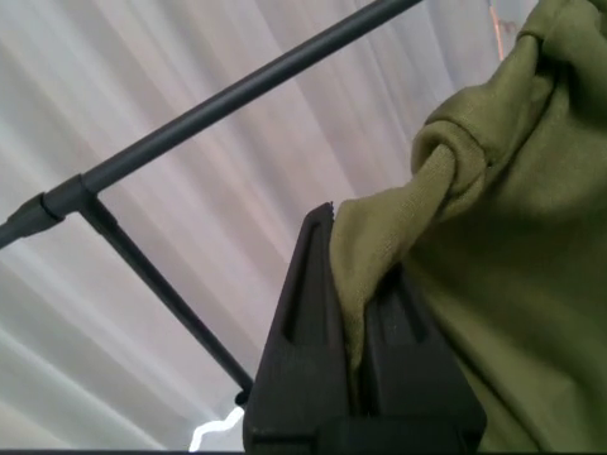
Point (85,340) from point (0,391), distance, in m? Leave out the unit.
0.277
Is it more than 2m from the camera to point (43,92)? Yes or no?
No
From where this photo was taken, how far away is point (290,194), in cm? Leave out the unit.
120.5
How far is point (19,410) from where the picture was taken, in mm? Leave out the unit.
1226
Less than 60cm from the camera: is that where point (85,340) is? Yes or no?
No
